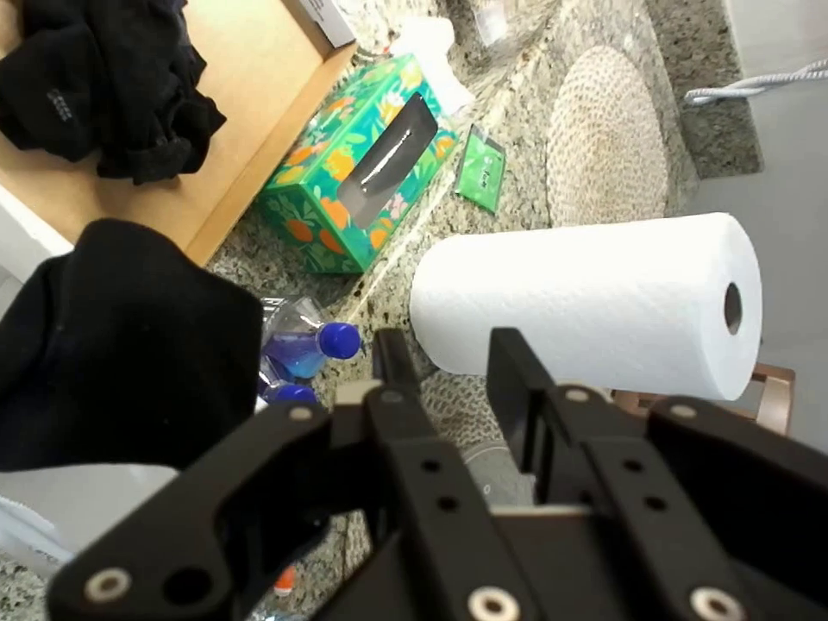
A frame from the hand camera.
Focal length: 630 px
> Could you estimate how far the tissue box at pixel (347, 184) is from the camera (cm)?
Approx. 63.0 cm
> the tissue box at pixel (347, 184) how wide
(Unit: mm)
Approx. 140 mm
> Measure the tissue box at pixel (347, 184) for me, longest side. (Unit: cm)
Approx. 23.4 cm
